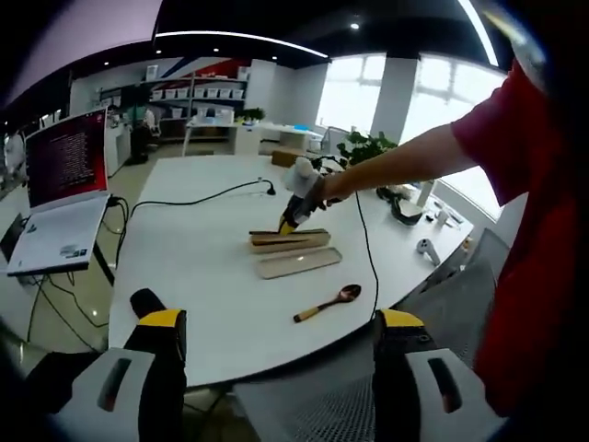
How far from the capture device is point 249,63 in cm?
412.0

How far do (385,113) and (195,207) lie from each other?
3.185 meters

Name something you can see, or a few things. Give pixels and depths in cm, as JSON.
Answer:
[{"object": "table", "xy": [202, 276], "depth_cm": 38.4}]

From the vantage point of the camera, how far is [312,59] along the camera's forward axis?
3.799 metres

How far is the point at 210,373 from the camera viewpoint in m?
0.220

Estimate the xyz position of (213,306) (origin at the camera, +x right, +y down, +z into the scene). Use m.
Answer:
(-0.145, 0.159, 0.332)

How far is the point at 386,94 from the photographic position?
2.391m

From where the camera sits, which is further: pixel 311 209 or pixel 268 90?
pixel 268 90

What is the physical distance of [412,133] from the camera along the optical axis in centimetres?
219.3

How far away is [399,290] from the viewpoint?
1.475 feet

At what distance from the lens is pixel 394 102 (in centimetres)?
229.2

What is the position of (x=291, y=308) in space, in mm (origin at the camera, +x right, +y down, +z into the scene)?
(6, 171, 364)

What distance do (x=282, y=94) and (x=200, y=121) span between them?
3.314 m

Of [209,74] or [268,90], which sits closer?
[209,74]

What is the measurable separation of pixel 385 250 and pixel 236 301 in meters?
0.499

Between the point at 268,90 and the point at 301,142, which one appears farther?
the point at 268,90

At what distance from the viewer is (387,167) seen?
0.315 metres

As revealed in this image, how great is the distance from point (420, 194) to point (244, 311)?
1.310 metres
